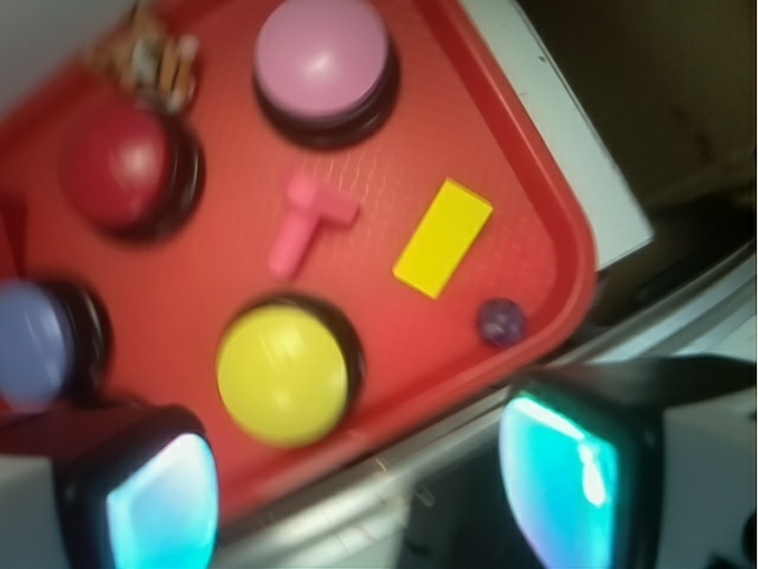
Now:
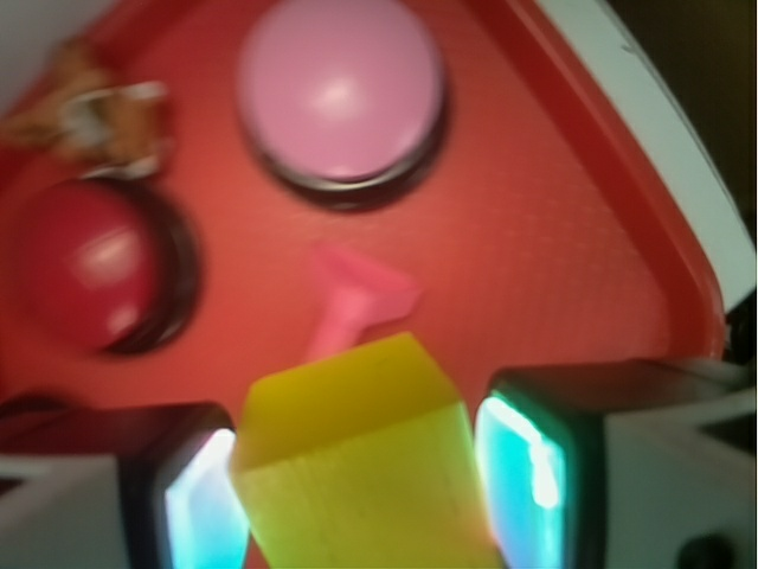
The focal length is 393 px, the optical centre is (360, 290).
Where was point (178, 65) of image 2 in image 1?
[212, 36]
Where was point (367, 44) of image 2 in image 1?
[340, 29]
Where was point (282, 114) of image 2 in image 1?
[278, 68]
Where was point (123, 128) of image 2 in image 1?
[167, 71]
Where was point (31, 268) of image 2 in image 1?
[83, 158]
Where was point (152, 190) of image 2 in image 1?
[180, 119]
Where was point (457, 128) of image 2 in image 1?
[405, 101]
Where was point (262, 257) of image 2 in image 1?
[252, 178]
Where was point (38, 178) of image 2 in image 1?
[94, 104]
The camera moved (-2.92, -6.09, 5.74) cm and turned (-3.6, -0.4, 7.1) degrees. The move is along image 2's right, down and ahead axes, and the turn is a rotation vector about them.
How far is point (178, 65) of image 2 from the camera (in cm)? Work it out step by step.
In image 1: (212, 36)
Lens distortion: too large to triangulate
Depth by eye ≈ 17.7 cm
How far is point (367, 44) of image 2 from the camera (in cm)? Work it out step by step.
In image 1: (340, 29)
Lens distortion: too large to triangulate
Depth by eye ≈ 13.4 cm
